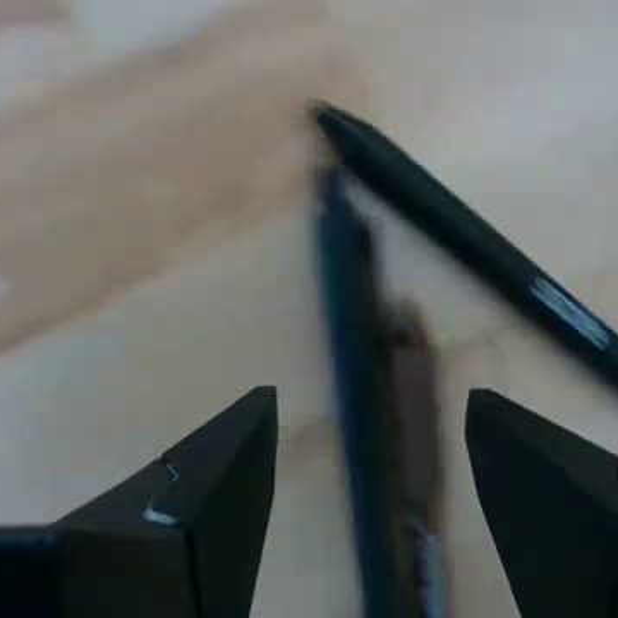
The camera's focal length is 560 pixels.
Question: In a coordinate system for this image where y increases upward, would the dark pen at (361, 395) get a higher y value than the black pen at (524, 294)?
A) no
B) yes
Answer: A) no

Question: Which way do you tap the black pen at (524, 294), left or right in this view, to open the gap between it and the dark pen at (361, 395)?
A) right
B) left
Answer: A) right

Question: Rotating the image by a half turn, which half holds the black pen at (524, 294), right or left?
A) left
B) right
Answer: A) left

